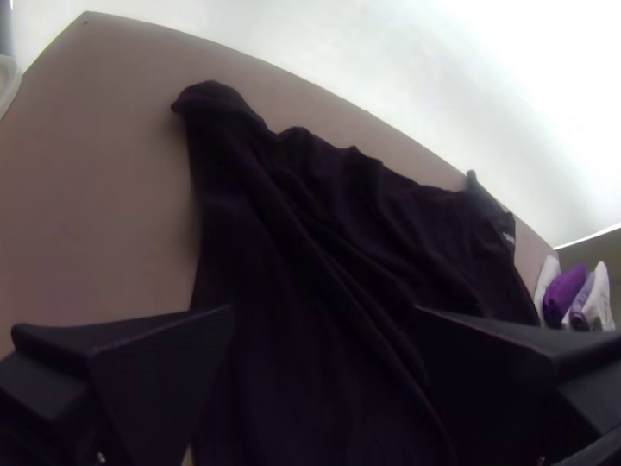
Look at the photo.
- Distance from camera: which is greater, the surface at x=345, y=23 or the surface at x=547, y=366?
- the surface at x=345, y=23
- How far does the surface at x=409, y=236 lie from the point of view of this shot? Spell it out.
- thirty-four centimetres
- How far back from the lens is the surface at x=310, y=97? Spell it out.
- thirty-five centimetres
